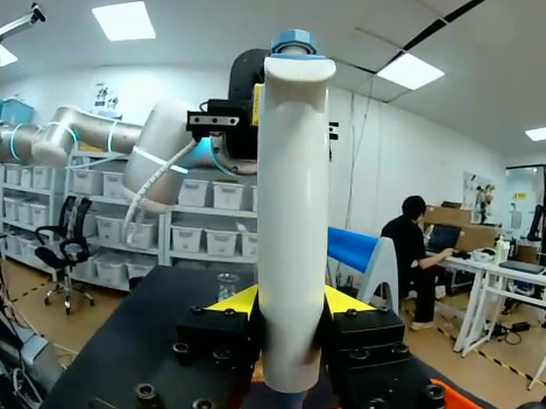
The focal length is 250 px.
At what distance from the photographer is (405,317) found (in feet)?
6.659

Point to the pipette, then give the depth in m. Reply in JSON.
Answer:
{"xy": [295, 217], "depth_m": 0.081}

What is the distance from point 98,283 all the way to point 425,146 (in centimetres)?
463.6

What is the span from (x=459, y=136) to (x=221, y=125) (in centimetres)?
479.7

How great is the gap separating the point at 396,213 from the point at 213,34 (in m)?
3.159

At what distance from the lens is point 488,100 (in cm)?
210.8

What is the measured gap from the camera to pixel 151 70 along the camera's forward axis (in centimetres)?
244.7

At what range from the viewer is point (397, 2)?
1189mm

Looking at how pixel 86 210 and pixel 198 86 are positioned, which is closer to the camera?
pixel 86 210

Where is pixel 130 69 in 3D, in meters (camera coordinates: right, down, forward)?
(-1.843, -1.677, 2.388)

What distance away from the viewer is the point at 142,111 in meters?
2.450

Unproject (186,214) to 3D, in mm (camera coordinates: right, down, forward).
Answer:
(-900, 111, 2456)

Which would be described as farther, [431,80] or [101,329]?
[431,80]

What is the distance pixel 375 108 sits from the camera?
3.032 meters

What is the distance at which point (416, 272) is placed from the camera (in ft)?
5.361

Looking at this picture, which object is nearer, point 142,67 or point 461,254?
point 461,254

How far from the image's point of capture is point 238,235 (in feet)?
7.432

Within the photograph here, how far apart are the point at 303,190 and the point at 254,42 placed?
2.607m
